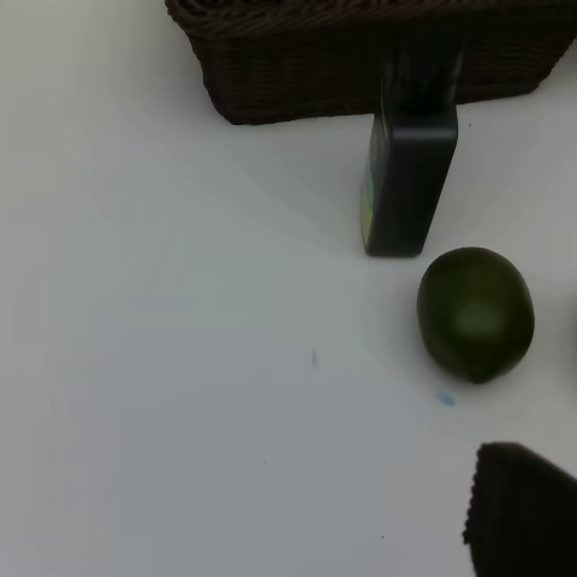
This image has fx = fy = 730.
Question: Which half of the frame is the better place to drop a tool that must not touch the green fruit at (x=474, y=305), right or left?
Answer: Left

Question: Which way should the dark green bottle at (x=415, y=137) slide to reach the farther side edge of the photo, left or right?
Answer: Left

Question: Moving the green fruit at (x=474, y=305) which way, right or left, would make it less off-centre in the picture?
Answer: Left

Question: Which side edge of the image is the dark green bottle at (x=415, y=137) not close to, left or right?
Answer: Left

